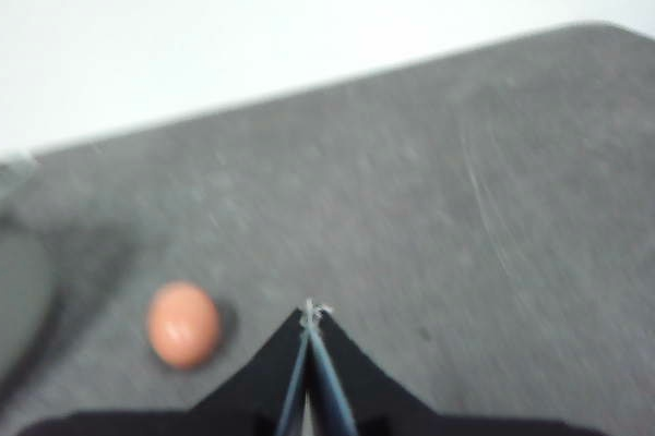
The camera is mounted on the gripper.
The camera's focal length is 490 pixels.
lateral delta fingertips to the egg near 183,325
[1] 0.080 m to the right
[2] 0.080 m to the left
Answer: [2]
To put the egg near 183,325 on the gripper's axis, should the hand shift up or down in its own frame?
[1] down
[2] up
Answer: [1]
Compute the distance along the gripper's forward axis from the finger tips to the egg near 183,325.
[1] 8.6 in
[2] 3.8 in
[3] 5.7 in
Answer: [3]
